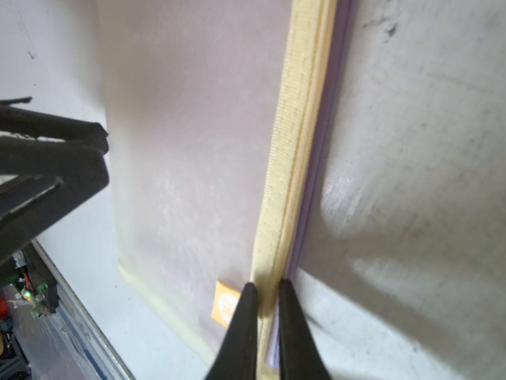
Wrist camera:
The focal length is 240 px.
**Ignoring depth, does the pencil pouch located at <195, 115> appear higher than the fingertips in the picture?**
Yes.

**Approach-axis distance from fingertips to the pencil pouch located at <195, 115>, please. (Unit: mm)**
43mm.

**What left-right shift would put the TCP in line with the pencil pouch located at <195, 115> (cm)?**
3.1cm left.

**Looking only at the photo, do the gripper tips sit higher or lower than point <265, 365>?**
Higher.

